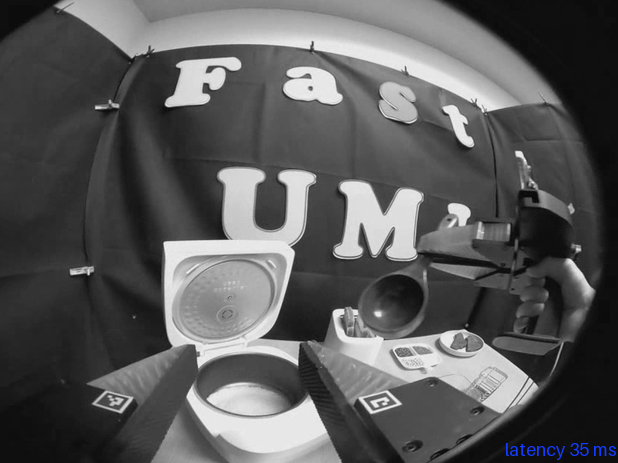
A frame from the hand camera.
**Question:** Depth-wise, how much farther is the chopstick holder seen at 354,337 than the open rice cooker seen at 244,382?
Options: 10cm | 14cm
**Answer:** 14cm

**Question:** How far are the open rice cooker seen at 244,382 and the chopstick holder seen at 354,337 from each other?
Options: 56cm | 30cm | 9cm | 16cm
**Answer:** 30cm

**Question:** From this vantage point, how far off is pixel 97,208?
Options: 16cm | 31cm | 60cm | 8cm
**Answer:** 60cm

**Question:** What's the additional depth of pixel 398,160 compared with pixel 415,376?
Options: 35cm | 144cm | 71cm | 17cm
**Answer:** 35cm

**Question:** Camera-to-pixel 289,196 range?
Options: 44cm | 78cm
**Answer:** 78cm

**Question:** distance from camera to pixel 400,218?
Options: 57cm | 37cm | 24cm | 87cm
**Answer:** 87cm

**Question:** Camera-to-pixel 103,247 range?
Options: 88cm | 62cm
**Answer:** 62cm

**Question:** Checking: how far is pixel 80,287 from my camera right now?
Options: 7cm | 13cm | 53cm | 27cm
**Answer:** 53cm

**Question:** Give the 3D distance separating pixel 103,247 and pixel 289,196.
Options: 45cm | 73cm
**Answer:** 73cm

